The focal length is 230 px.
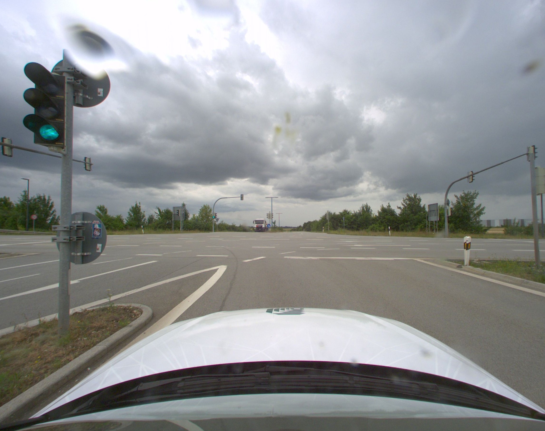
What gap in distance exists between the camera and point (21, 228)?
35394mm

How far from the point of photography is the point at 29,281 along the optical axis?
6.48 m

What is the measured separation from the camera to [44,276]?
276 inches

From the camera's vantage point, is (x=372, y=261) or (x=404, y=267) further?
(x=372, y=261)

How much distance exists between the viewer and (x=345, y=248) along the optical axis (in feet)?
43.3

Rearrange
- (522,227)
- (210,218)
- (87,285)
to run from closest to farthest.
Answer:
(87,285), (522,227), (210,218)

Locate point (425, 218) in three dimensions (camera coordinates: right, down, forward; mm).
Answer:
(22638, 500, 33216)

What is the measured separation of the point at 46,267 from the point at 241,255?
685 centimetres

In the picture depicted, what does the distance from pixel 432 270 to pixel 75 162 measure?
8.88 m

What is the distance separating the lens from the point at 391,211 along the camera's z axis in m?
39.6

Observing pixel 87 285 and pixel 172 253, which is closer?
pixel 87 285

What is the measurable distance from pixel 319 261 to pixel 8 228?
47.8 metres

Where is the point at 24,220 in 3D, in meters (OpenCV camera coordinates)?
(-36.11, 0.75, 35.33)

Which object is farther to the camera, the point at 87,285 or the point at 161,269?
the point at 161,269

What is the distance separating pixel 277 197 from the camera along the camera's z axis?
4513cm

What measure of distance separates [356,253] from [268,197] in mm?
34922

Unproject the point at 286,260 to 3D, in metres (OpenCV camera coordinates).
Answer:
(0.55, 1.78, 9.14)

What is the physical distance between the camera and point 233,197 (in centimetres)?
4083

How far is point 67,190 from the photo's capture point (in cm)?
332

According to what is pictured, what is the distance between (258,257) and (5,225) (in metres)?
46.8

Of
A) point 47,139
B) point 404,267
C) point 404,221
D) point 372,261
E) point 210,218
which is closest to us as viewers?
point 47,139

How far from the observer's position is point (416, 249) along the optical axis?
491 inches

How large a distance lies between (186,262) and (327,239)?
13.8m
